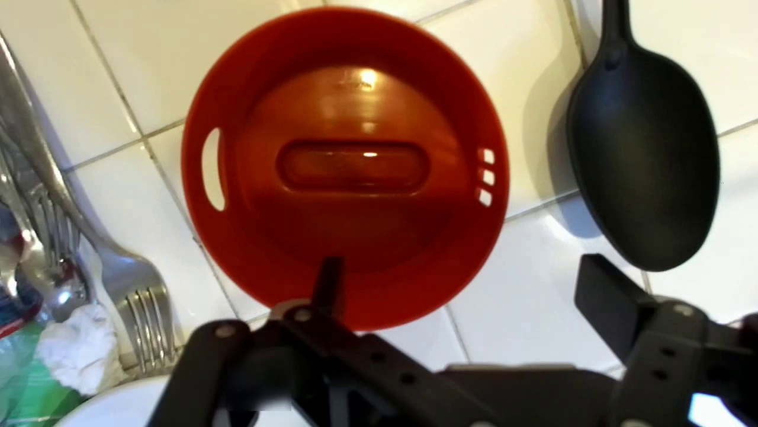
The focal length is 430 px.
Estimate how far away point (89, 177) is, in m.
0.226
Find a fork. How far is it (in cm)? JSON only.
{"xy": [132, 282], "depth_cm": 23.5}
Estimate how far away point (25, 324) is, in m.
0.214
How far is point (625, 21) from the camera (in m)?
0.198
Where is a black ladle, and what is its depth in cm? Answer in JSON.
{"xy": [643, 144], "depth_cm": 20.9}
